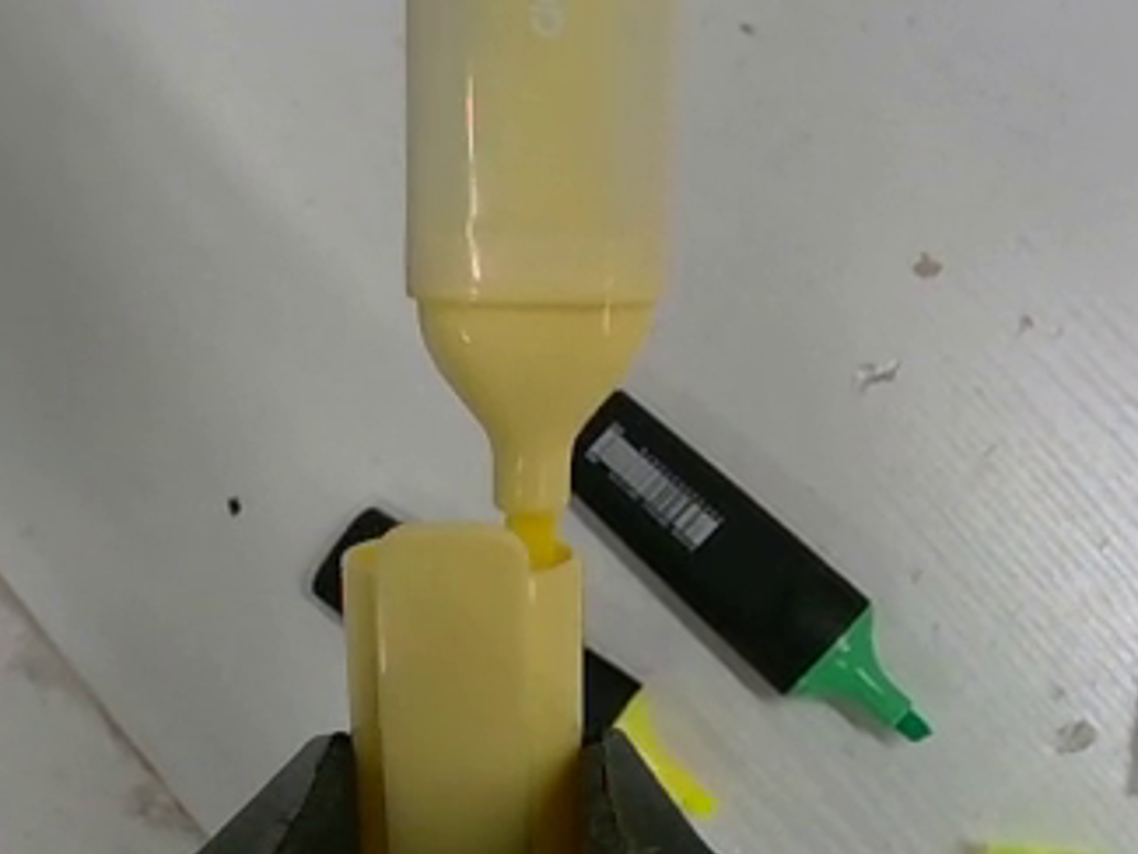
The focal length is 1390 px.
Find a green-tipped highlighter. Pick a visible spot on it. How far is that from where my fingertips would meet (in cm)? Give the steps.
Where the fingertips would meet: at (472, 763), depth ≈ 14.9 cm
Green-tipped highlighter: at (751, 582), depth ≈ 29.2 cm
Ahead = object depth − fingertip depth = 29.2 − 14.9 = 14.3 cm
Right of the fingertips ≈ 5.4 cm
Down from the fingertips ≈ -1.9 cm
Straight-line distance = √(ahead² + right² + down²) = √(14.3² + 5.4² + (-1.9)²) = 15.4 cm
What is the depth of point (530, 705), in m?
0.136
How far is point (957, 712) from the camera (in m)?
0.300
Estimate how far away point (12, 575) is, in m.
0.322
